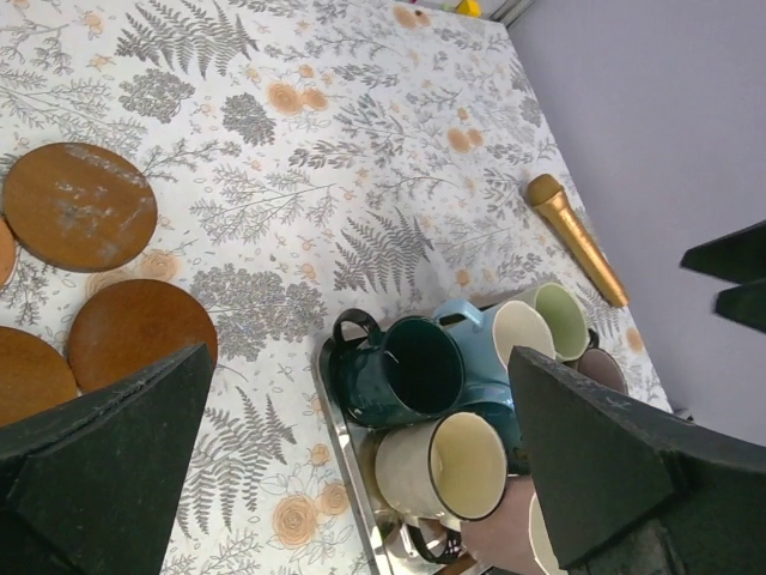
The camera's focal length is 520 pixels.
If the gripper moved left, as seen from its wrist camera, would that carry it toward the light blue cup located at 500,328? Answer in JSON.
Answer: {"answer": "no"}
If a printed copy of the photo were rotated by 180 degrees once, where would the light blue cup located at 500,328 be, left or right? Answer in JSON.
Answer: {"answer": "left"}
